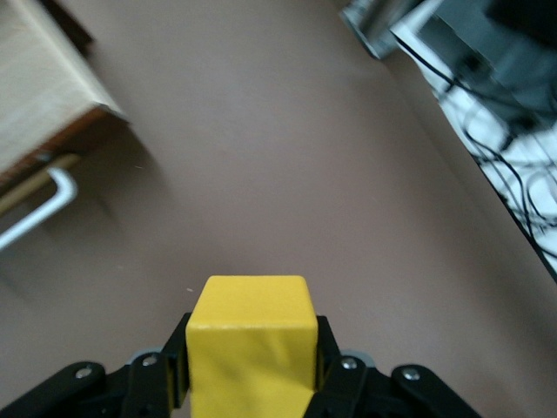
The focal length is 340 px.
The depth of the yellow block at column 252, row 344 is 13 centimetres.
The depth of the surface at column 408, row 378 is 10 centimetres.
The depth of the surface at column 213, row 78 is 48 centimetres.
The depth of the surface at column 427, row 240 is 51 centimetres.
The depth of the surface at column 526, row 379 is 53 centimetres.
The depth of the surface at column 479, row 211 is 52 centimetres.
